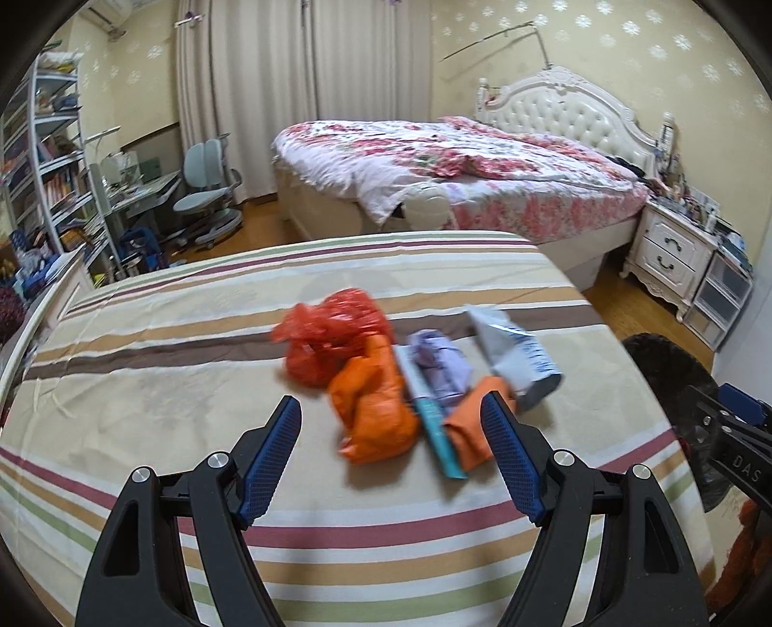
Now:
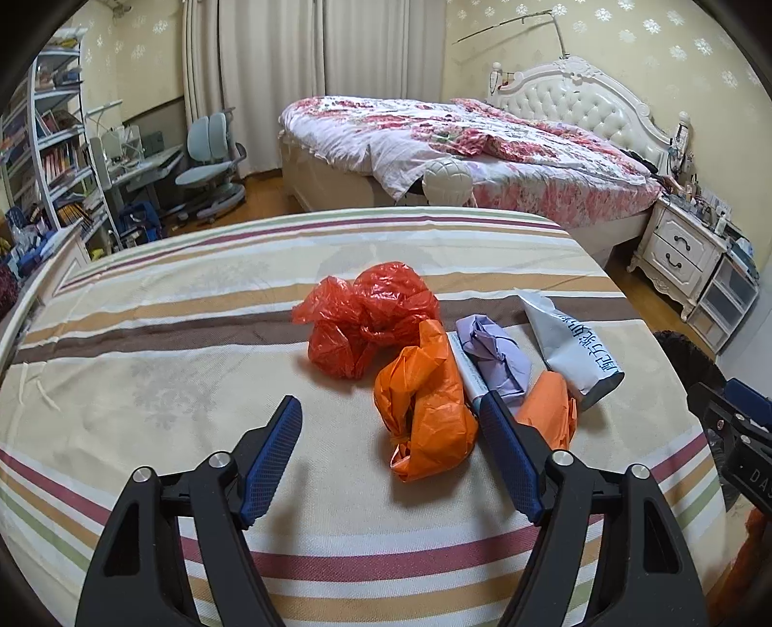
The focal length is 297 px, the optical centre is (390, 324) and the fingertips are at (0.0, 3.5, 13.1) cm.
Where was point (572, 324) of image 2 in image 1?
[515, 333]
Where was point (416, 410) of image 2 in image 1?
[358, 407]
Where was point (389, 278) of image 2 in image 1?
[346, 302]
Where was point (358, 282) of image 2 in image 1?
[321, 306]
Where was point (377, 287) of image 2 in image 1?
[336, 310]
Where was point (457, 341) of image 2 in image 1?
[408, 352]
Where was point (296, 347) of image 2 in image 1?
[277, 361]
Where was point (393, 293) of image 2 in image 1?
[348, 314]
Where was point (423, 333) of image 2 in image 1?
[370, 346]
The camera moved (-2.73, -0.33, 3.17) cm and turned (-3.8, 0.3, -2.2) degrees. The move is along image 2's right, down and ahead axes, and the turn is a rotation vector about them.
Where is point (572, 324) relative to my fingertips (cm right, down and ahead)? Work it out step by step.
In image 1: (515, 333)
Lens distortion: too large to triangulate
Estimated depth: about 15.6 cm
Right of the camera: about 11.1 cm
Down from the camera: about 0.0 cm
Offset = (right, down, depth) - fingertips = (11.1, 0.0, 15.6) - (0.0, 3.5, 13.1) = (11.1, -3.5, 2.5) cm
Between the fingers? no
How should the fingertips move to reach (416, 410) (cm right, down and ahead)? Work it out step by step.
In image 1: (358, 407)
Lens distortion: small
Without the rotation = (358, 407) rotated by (3.8, -0.3, 2.2) degrees = (354, 385)
Parallax in x = 354 - 416 = -62 px
Pixels from centre = 354 - 390 = -36 px
Depth = (focal length * move right - pixels from centre * move ahead) / parallax = (297 * (-2.73) - (-36) * 3.17) / (-62) = (-810.81 - (-114.12)) / (-62) = -696.69 / (-62) = 11.2 cm
Right of the camera: about 1.0 cm
Down from the camera: about 3.4 cm
Offset = (right, down, depth) - fingertips = (1.0, 3.4, 11.2) - (0.0, 3.5, 13.1) = (1.0, -0.1, -1.9) cm
Between the fingers? yes
